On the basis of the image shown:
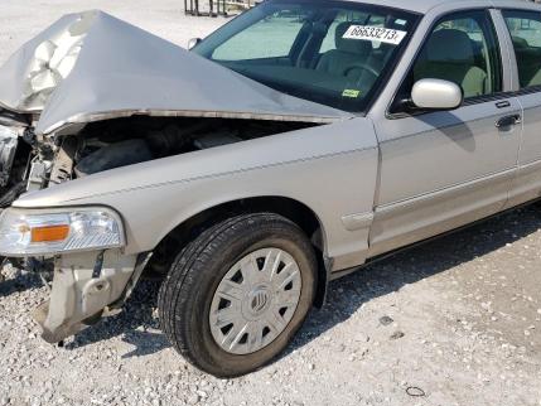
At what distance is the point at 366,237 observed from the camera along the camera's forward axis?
3408 mm

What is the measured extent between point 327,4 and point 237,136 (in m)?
1.21

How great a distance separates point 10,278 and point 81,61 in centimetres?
148

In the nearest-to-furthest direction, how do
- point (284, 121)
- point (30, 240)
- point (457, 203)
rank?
1. point (30, 240)
2. point (284, 121)
3. point (457, 203)

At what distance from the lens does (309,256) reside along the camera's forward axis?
3168 mm

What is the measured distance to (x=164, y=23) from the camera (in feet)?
70.3

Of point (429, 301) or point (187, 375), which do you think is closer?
point (187, 375)

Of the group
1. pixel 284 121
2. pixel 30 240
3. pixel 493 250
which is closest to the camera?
pixel 30 240

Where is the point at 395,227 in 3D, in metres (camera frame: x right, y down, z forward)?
(0.68, 0.13, 3.54)

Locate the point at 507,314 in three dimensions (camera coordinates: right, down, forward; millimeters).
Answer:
(1387, 653, 3790)

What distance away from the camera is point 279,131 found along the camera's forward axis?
10.6 feet

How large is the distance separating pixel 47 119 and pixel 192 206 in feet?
2.30

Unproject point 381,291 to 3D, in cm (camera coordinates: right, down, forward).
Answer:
(68, 54, 397)

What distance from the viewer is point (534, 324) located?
3688mm

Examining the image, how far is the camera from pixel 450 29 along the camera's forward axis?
12.1ft

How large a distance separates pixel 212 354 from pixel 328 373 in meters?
0.61

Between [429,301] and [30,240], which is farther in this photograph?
[429,301]

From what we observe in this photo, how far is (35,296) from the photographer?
368 centimetres

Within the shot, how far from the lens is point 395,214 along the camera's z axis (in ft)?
11.4

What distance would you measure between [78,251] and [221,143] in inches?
37.3

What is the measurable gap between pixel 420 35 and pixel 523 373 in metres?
1.82

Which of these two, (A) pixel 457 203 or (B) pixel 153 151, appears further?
(A) pixel 457 203

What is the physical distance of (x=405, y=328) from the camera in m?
3.60
